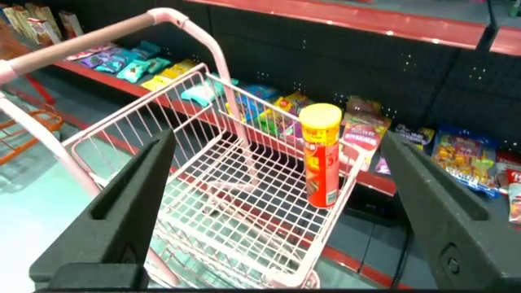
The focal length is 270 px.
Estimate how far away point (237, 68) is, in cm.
112.4
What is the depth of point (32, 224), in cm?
129.2
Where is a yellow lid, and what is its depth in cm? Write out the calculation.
Pixel: (321, 115)
Edges: (299, 116), (341, 116)
Span in the image = 341 - 299 = 42 px
Actual span: about 7.0 cm
Distance from the camera = focal length * actual span / span in the image = 270 * 7.0 / 42 = 45.0 cm
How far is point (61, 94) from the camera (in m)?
1.909
